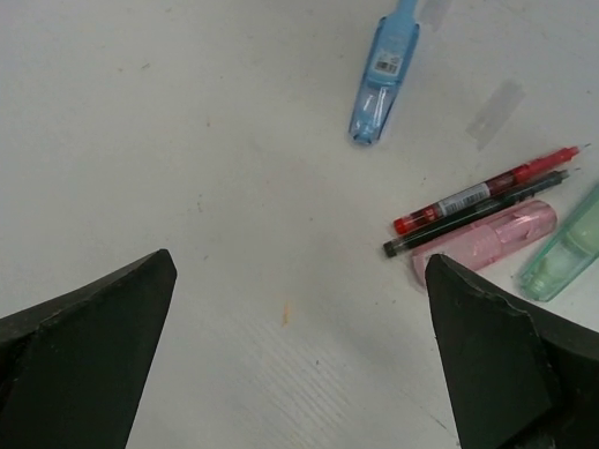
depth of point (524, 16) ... 27.8 centimeters
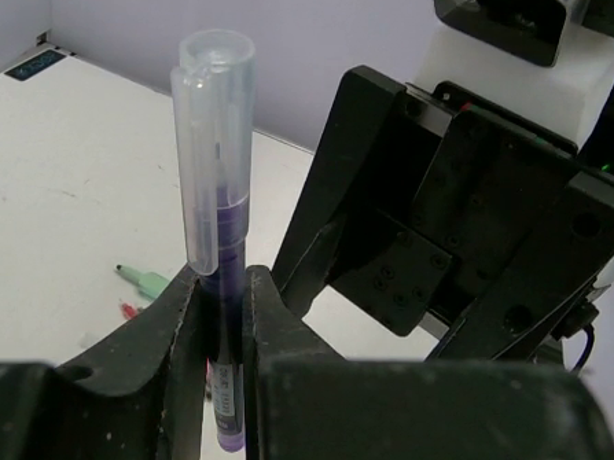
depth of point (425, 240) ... 20.4 centimeters
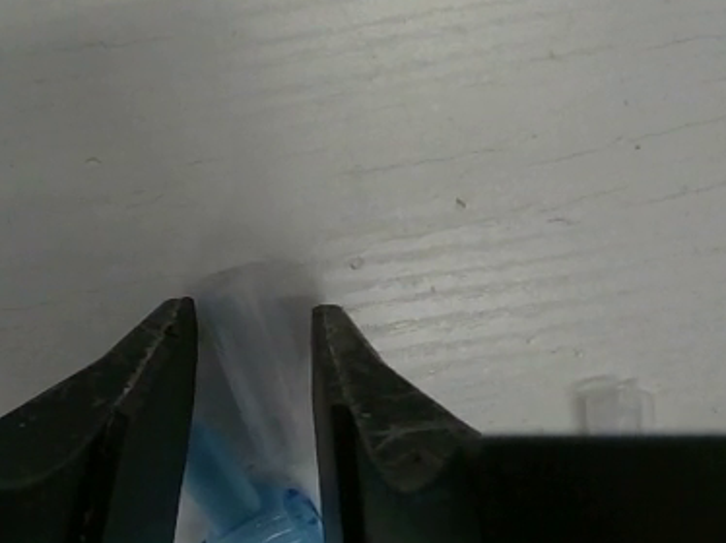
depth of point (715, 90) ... 16.2 centimeters
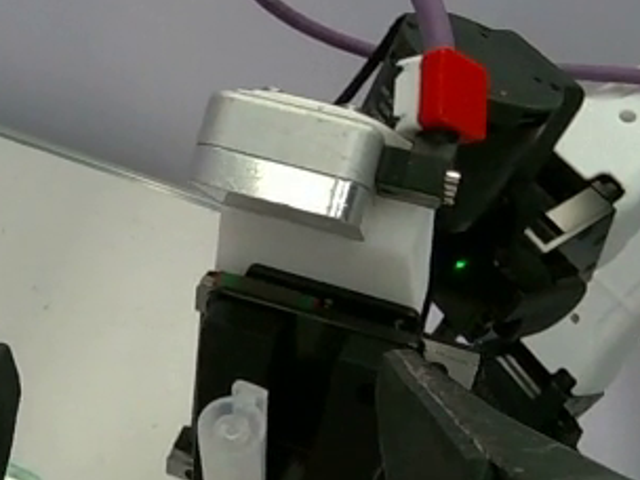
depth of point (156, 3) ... 74.5 centimeters
